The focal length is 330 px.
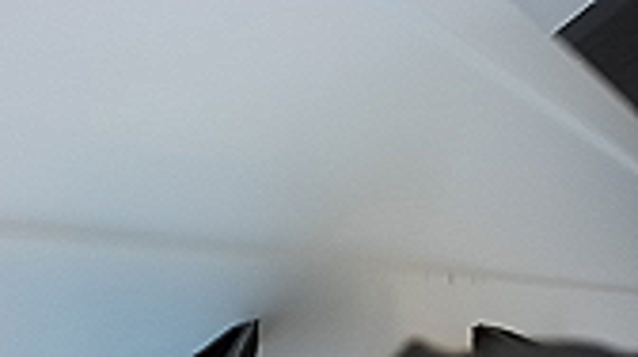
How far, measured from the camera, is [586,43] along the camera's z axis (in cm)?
95.3

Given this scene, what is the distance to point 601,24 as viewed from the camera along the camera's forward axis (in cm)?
92.7
